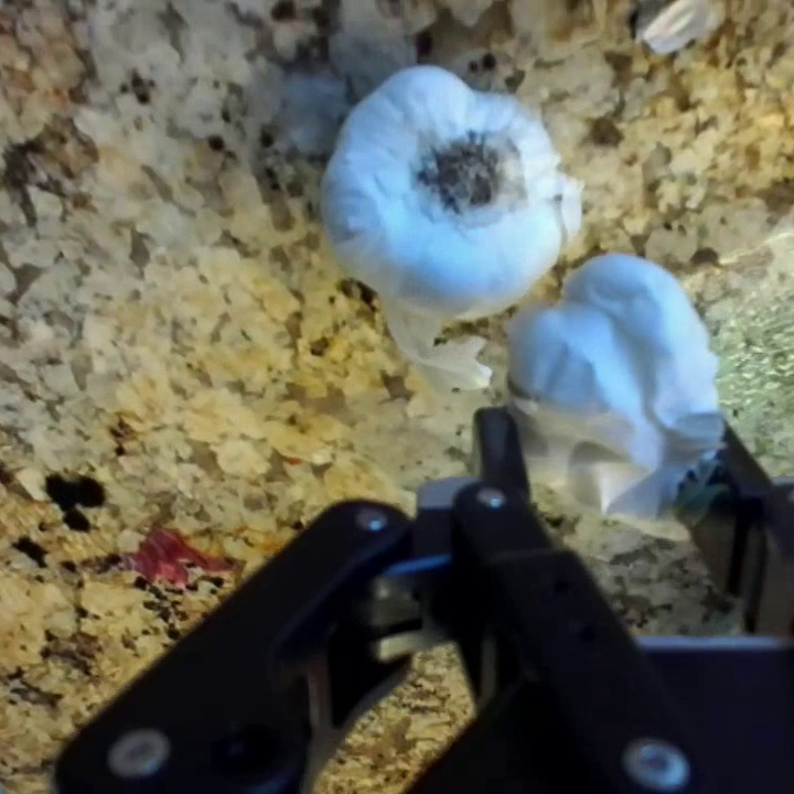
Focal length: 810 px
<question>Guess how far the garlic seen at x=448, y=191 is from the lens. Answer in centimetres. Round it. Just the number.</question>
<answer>19</answer>
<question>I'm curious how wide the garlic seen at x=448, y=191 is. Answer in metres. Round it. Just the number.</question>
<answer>0.06</answer>
